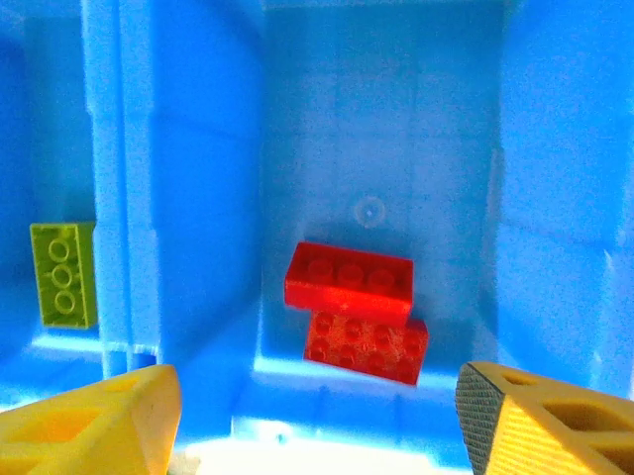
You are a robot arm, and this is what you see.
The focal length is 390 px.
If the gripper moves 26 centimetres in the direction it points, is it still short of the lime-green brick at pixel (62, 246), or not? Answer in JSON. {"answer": false}
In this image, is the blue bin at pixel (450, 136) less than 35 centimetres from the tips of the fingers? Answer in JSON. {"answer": true}
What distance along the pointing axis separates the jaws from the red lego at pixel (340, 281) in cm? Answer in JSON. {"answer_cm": 10.1}
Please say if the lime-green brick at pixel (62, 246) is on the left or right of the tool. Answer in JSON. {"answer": "left"}
